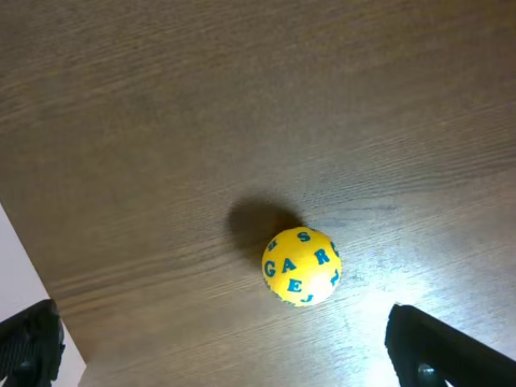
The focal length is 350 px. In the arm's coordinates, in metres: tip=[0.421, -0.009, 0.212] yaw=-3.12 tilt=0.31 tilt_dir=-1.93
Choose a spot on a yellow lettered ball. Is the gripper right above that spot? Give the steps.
Yellow lettered ball: at (302, 262)
Spot straight below the gripper: (201, 197)
Error right in the picture ≈ 0.074 m
Error up in the picture ≈ -0.043 m
Picture right, in the arm's axes = (cos(yaw), sin(yaw)) = (cos(-3.12), sin(-3.12)) = (-1.000, -0.022)
Picture up, in the arm's axes = (-sin(yaw), cos(yaw)) = (0.022, -1.000)
Move = error right * picture right + error up * picture up = 0.074 * (-1.000, -0.022) + (-0.043) * (0.022, -1.000) = (-0.075, 0.041) m
New position = tip + move = (0.421, -0.009) + (-0.075, 0.041) = (0.346, 0.032) m
Distance to move = sqrt((-0.075)^2 + 0.041^2) = 0.085 m
Lined up (within 0.02 m)? 0.085 >= 0.02, so no
